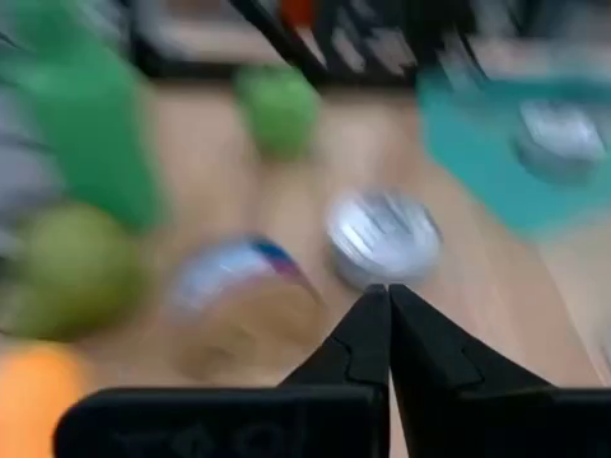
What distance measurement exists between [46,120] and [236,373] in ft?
0.645

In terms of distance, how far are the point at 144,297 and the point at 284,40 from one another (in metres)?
0.337

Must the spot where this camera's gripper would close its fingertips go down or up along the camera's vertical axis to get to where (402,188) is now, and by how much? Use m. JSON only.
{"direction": "up", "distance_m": 0.058}

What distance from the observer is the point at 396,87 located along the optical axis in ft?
1.706

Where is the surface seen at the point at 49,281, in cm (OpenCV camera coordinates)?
(-14.6, 3.0, 24.9)

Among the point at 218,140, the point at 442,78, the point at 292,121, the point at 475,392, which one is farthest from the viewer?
the point at 442,78

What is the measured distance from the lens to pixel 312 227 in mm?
355

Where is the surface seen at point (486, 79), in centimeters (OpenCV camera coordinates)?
(21.6, -17.8, 47.1)

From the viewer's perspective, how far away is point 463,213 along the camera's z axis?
0.367 meters

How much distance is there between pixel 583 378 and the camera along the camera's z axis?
25.4 centimetres

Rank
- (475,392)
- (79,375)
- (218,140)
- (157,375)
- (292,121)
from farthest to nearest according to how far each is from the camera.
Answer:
(218,140) > (292,121) > (157,375) > (79,375) > (475,392)

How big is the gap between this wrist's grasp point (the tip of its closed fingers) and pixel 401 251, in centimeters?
19.0

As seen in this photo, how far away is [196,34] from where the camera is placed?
1.997ft

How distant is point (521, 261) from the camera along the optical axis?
1.068 ft

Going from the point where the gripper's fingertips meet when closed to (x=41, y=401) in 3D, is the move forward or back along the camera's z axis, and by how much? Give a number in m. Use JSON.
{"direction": "forward", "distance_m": 0.091}

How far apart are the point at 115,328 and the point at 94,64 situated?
0.559ft

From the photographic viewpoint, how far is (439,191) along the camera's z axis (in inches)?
15.32

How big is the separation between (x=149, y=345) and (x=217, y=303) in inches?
3.03

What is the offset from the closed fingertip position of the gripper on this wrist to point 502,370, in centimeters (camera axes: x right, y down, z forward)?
(0.9, 0.2, -4.9)

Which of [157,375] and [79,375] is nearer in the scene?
[79,375]

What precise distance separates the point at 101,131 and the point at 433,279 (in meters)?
0.258

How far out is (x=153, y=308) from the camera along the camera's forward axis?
29.7 cm

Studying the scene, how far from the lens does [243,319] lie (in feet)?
0.773

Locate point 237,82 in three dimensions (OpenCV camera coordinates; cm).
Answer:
(-8.4, -18.6, 53.0)

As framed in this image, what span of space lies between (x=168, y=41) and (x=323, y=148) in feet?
1.008

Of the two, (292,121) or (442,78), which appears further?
(442,78)

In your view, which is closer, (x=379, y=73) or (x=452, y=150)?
(x=452, y=150)
